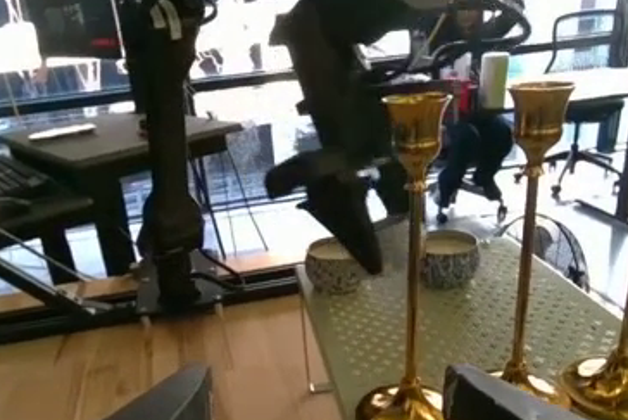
Distance of the tall gold holder at (621,389) from the gripper fingertips? (Unit: cm)
29.7

